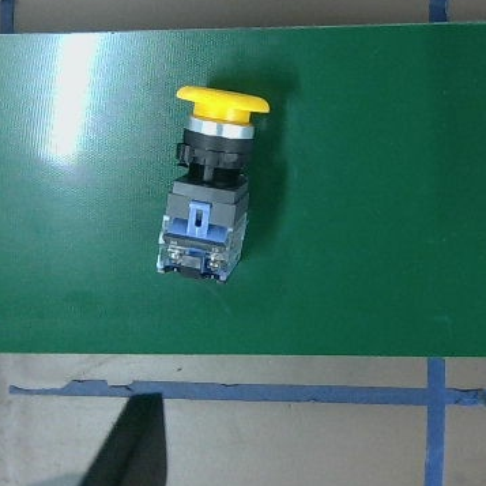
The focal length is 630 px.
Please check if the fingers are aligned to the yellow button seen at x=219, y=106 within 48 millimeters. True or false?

false

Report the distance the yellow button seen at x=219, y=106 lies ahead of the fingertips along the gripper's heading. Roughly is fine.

approximately 112 millimeters

